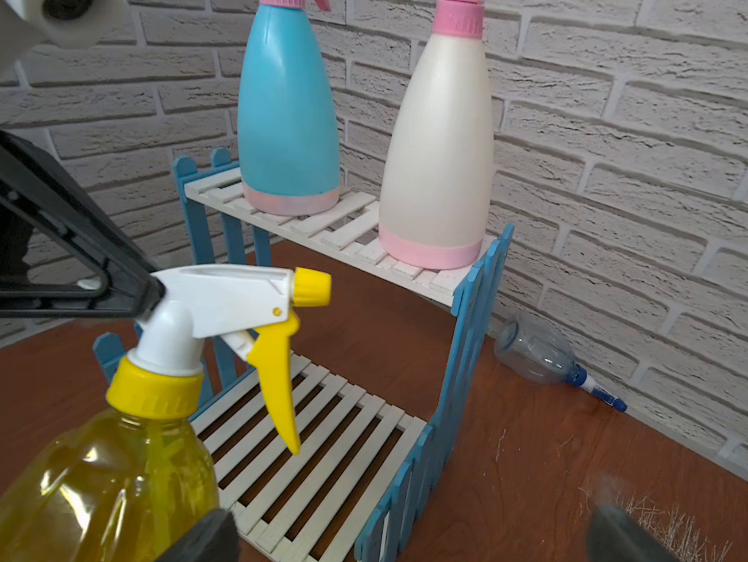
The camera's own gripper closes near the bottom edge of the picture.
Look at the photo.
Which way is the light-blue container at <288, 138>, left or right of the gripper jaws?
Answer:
It's left for the light-blue container at <288, 138>.
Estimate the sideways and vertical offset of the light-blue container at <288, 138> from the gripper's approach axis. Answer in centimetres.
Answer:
Shift 10.3 centimetres to the left and 6.4 centimetres up.
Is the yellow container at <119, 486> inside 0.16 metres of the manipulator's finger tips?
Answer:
yes
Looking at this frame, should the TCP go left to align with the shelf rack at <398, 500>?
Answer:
yes
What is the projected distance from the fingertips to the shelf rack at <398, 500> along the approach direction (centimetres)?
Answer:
14.9 centimetres or so.
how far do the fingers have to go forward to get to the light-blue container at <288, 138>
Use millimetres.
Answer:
I'd say 262 millimetres.
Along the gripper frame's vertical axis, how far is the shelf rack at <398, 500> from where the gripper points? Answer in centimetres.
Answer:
The up/down move of the end effector in its own frame that lines it up with the shelf rack at <398, 500> is 17.6 centimetres down.
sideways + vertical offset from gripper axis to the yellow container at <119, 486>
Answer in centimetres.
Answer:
In the end effector's frame, pointing the fingers straight at the yellow container at <119, 486> calls for a shift of 10.7 centimetres to the left and 2.7 centimetres down.
